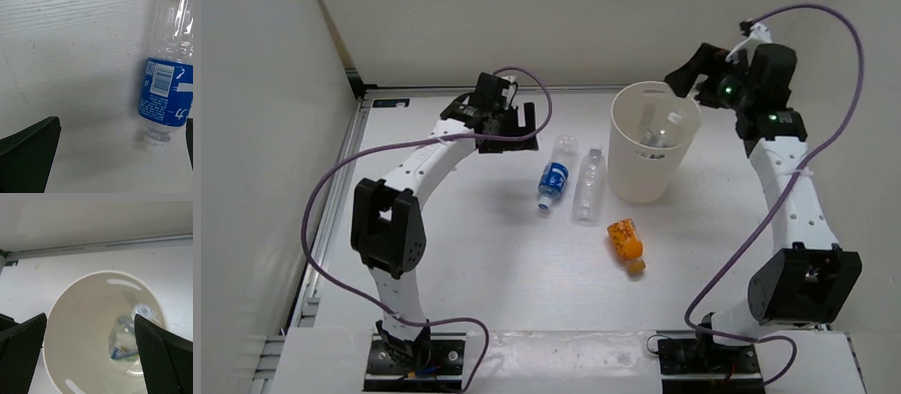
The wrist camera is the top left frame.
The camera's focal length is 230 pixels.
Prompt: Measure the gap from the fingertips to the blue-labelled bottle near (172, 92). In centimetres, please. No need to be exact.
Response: 11

